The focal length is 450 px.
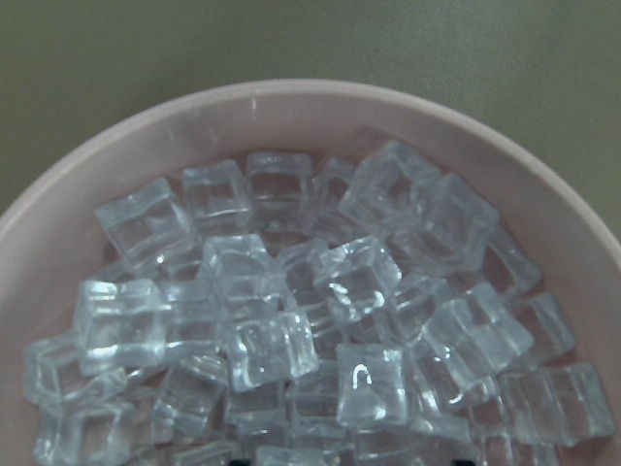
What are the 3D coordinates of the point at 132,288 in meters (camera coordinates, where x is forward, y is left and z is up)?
(0.148, 0.059, -0.019)

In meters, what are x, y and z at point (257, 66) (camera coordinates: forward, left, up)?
(0.214, 0.026, 0.079)

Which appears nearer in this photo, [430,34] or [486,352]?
[486,352]

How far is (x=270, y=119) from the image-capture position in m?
0.144

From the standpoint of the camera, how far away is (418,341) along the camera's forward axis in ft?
0.519

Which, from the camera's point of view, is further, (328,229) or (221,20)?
(221,20)

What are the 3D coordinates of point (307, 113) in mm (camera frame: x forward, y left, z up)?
(141, 1, 37)

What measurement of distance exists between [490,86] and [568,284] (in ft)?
0.364

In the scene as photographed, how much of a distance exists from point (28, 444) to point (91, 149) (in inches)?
3.87

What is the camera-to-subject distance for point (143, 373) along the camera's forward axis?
157mm

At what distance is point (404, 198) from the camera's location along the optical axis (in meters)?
0.152

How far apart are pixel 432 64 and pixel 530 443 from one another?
0.546 ft

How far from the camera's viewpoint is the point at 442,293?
6.18 inches

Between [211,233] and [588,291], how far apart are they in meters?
0.126

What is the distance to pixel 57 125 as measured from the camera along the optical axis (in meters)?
0.214

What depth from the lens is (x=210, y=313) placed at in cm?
15.4

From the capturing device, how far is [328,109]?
13.8 centimetres

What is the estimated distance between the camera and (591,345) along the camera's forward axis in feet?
0.487

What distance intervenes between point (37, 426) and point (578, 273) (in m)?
0.182

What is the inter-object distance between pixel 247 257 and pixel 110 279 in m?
0.048

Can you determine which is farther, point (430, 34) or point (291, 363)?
point (430, 34)
